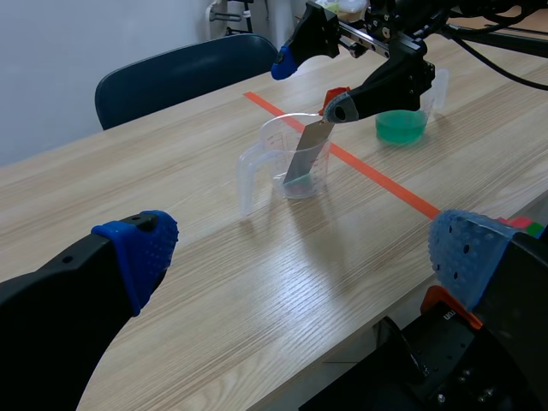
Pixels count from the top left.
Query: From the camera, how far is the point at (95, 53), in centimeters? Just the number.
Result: 109.3
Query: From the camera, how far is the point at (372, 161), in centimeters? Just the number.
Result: 49.2
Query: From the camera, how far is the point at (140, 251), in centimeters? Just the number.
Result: 9.3
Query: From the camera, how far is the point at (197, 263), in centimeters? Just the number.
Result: 38.9
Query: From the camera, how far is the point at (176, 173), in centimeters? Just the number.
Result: 52.5
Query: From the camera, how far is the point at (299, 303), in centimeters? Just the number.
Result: 33.6
